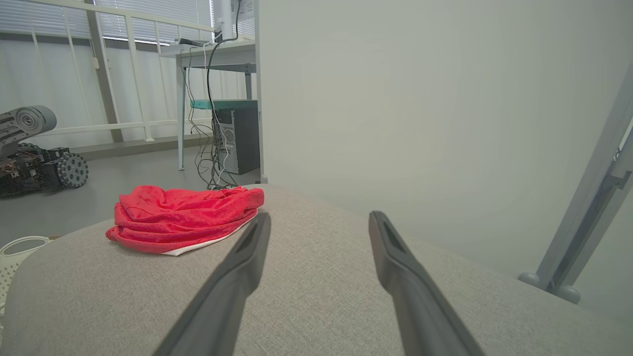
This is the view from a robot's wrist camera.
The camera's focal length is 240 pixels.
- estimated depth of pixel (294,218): 43.7 centimetres.
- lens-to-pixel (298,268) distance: 30.6 centimetres.
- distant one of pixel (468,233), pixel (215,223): Pixel (468,233).
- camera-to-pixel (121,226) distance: 34.5 centimetres.
